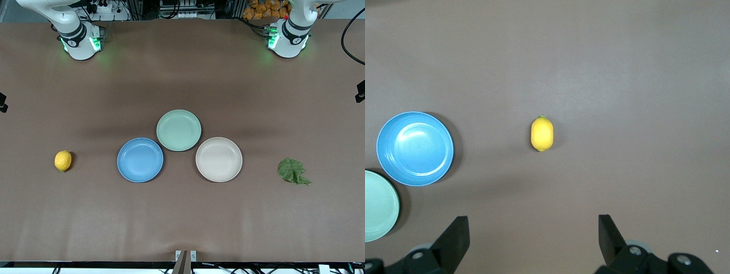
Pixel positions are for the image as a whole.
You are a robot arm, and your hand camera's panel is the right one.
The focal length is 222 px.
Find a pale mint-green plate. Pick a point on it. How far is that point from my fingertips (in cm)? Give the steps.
Where the fingertips would meet: at (534, 218), depth ~ 16.4 cm
Pale mint-green plate: at (376, 205), depth ~ 59.8 cm
Forward = object depth - fingertip depth = 59.8 - 16.4 = 43.4 cm
Right of the fingertips ~ -46.0 cm
Down from the fingertips ~ 12.6 cm
Total distance = sqrt(forward**2 + right**2 + down**2) = sqrt(43.4**2 + (-46.0)**2 + 12.6**2) = 64.5 cm
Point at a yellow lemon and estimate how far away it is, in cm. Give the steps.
Pixel: (542, 134)
Edges: (542, 115), (542, 151)
Apparent span = 151 - 115 = 36 px
True span ~ 9.3 cm
Distance from the camera = focal length * true span / apparent span = 222 * 9.3 / 36 = 57.4 cm
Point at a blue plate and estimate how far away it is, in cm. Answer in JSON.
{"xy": [415, 148], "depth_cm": 59.1}
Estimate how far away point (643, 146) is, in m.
0.62
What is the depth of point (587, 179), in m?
0.62
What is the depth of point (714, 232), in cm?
64.5
